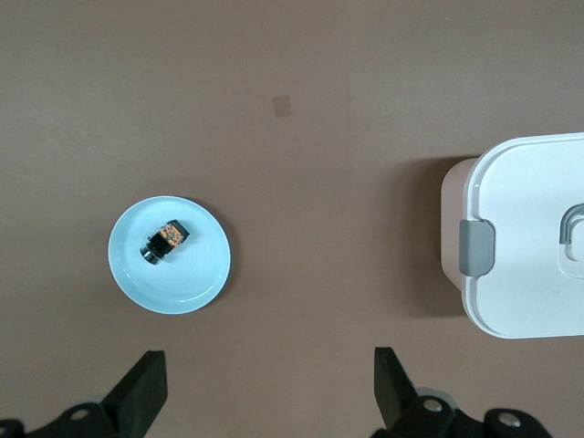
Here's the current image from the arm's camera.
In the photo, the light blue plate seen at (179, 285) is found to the left of the gripper.
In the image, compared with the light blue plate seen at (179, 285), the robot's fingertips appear lower.
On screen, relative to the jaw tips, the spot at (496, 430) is lower.
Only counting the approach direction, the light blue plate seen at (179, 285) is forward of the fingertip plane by 15.3 inches.
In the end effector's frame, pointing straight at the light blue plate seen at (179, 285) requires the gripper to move down.
